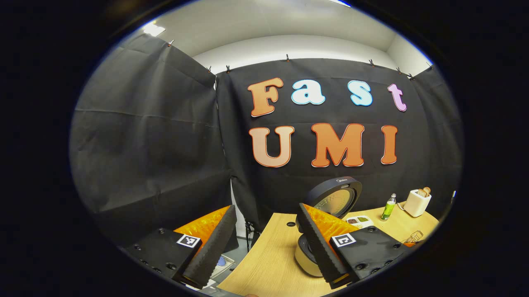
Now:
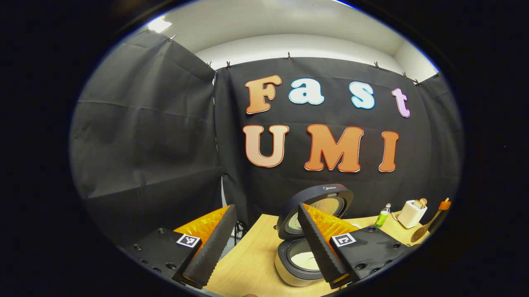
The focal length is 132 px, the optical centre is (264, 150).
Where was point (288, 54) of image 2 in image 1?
[287, 56]
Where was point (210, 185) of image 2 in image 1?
[220, 188]
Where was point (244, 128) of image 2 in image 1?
[250, 131]
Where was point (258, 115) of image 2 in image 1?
[263, 118]
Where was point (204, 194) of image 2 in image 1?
[215, 198]
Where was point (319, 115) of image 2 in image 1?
[322, 114]
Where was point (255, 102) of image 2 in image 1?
[259, 105]
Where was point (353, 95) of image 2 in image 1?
[351, 94]
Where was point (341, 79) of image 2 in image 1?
[339, 78]
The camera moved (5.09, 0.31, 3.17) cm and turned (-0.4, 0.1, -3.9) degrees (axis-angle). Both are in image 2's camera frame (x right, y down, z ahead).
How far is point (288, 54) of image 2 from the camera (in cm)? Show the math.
In image 1: (287, 56)
Lens distortion: too large to triangulate
Estimated depth ≈ 83.5 cm
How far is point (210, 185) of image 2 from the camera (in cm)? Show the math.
In image 1: (220, 188)
Lens distortion: too large to triangulate
Estimated depth ≈ 87.8 cm
